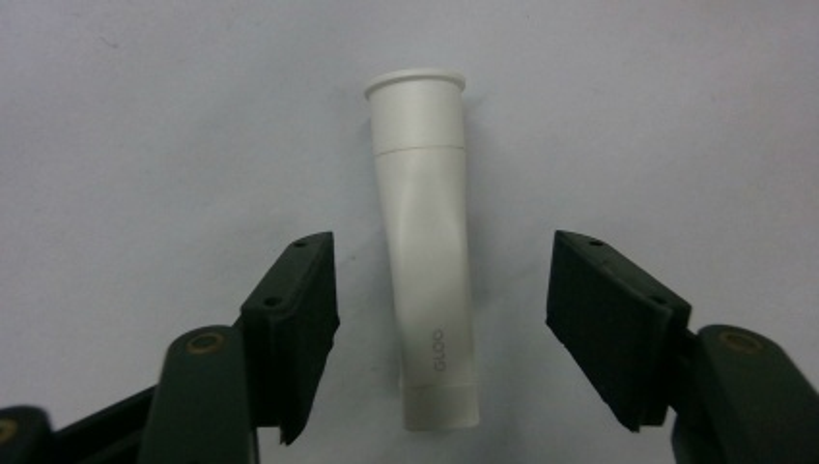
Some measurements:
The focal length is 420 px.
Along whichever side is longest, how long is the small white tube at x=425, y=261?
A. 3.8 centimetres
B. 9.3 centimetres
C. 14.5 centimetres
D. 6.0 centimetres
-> B. 9.3 centimetres
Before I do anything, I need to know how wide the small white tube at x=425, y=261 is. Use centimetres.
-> 2.1 centimetres
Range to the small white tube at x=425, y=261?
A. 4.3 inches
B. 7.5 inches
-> A. 4.3 inches
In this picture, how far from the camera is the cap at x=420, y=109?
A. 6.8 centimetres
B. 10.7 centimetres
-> B. 10.7 centimetres
